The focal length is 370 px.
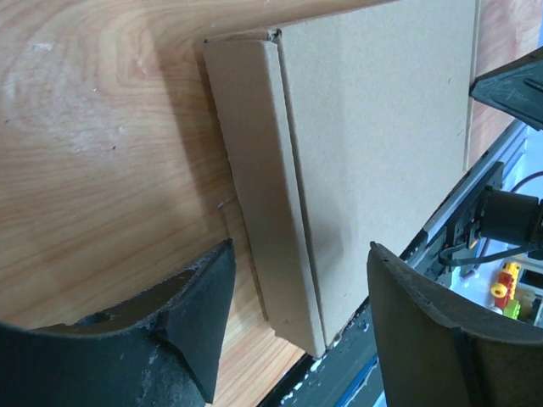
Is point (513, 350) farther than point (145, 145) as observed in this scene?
No

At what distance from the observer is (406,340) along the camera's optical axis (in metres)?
0.089

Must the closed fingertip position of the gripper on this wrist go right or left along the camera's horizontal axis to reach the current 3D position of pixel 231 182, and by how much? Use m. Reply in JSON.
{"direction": "left", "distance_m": 0.028}

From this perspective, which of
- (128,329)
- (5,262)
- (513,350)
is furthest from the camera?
(5,262)

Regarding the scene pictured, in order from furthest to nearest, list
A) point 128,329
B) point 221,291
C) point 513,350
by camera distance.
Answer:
point 221,291 > point 128,329 > point 513,350

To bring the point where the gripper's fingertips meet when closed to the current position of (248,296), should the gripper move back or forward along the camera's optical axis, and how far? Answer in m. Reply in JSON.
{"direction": "forward", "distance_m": 0.022}

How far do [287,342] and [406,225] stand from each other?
0.099 m

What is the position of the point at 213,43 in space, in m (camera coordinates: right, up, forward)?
(-0.018, 0.051, 0.119)

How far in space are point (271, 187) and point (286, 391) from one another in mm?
147

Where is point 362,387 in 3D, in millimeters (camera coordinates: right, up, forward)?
(75, -151, 292)

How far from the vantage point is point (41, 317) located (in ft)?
0.357

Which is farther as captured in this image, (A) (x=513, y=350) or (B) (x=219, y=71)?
(B) (x=219, y=71)

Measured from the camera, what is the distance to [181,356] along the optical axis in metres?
0.083

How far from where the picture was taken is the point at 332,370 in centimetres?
25.3

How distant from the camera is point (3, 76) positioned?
0.091m

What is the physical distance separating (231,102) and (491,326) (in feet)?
0.327

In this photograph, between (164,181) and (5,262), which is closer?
(5,262)

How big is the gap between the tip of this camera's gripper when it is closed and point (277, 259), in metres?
0.011

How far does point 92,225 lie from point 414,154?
16.4 cm

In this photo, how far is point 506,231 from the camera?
1.329 ft

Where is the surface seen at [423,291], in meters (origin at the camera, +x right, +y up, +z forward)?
(0.039, -0.023, 0.092)

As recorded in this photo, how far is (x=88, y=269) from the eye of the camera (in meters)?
0.115

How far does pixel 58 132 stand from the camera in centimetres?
10.2

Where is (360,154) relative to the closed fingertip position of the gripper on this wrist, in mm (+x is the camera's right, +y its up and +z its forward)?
(26, 40, 8)

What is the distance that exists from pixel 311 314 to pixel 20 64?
12.8 cm

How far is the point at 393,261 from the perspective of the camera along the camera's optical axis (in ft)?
0.384

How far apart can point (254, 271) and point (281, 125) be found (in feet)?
0.254
